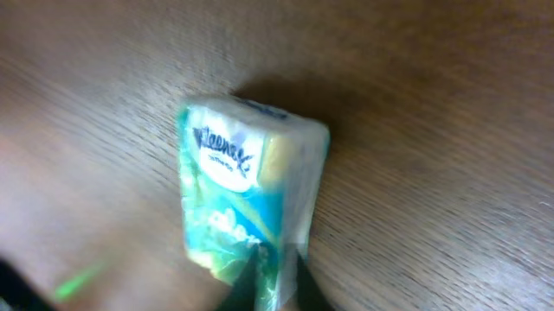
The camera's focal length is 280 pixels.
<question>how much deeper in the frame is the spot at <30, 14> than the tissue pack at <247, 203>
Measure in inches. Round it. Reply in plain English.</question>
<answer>Measured from the camera, the spot at <30, 14> sits behind the tissue pack at <247, 203> by 4 in.</answer>
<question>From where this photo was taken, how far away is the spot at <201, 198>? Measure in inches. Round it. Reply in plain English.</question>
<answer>The camera sees the spot at <201, 198> at a depth of 4 in.</answer>
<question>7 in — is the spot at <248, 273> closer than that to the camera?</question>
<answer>Yes</answer>
